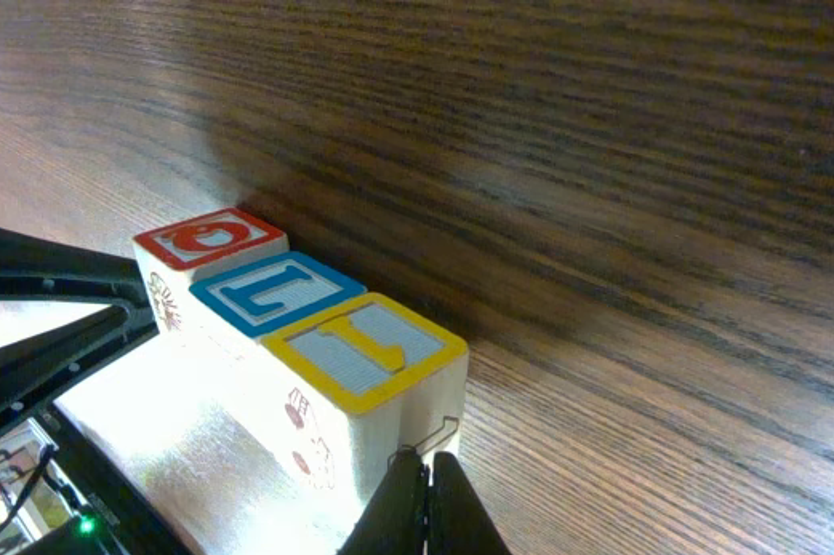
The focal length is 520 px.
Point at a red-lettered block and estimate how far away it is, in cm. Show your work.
Location: (194, 248)
Endpoints: (147, 286), (287, 240)
Apparent span = √((287 − 147)² + (286 − 240)²) = 147 px
Real span ≈ 3.7 cm
Distance = focal length × real span / apparent span = 520 × 3.7 / 147 = 13.1 cm
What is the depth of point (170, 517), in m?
0.382
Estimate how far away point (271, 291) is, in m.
0.116
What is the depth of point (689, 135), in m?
0.071
